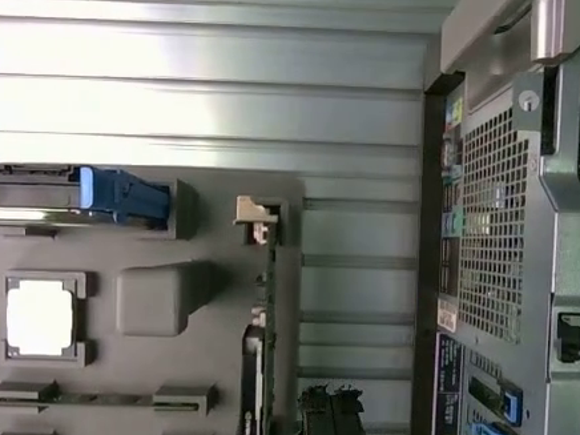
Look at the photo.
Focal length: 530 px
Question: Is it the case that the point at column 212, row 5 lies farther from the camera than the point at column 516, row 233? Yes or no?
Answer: yes

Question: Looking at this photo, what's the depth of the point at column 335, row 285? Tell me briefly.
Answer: About 36.9 centimeters from the camera.

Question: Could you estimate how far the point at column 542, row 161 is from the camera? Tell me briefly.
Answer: I'd estimate 21.8 centimeters.

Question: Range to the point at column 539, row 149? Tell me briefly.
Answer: It's roughly 21.9 centimeters from the lens.

